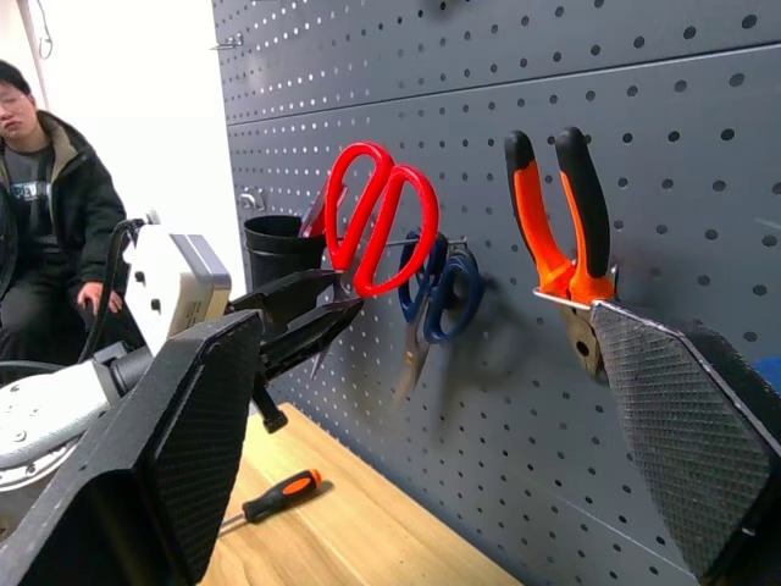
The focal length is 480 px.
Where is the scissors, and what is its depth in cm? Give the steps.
Position in the image: (437, 296)
Endpoints: (400, 302), (451, 339)
Apparent span = sqrt((451 - 400)^2 + (339 - 302)^2) = 63 px
Physical span ≈ 5.0 cm
Distance = focal length * physical span / apparent span = 480 * 5.0 / 63 = 38.1 cm
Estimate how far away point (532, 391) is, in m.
0.353
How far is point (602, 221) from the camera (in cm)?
21.8
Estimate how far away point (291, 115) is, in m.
0.556
